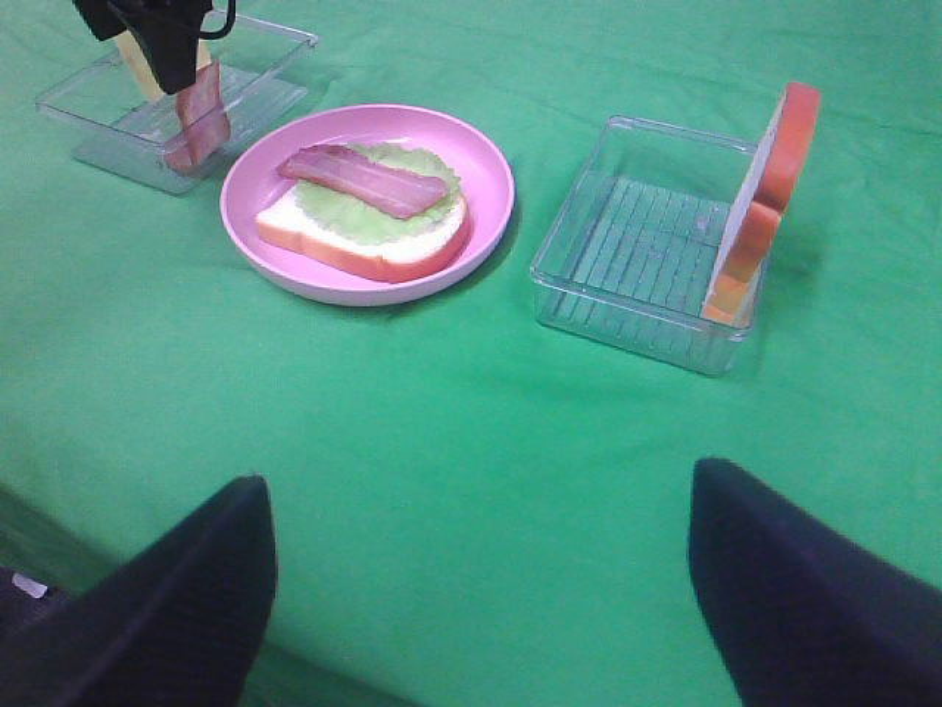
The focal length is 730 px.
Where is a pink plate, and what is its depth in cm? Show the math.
Location: (253, 184)
Endpoints: (221, 205), (512, 205)
Apparent span = 512 − 221 = 291 px
Real span ≈ 20.2 cm
Distance = focal length × real span / apparent span = 730 × 20.2 / 291 = 50.7 cm
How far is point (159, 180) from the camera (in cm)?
57.0
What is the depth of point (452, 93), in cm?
65.9
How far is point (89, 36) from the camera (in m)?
0.715
